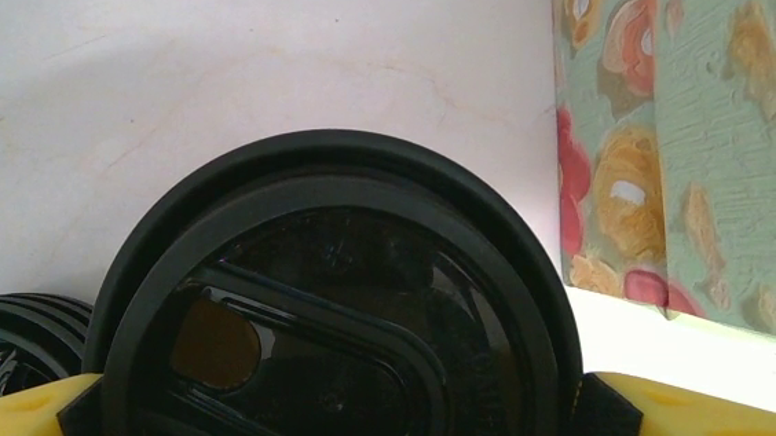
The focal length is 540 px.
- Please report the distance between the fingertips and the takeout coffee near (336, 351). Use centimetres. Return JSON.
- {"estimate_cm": 1.4}
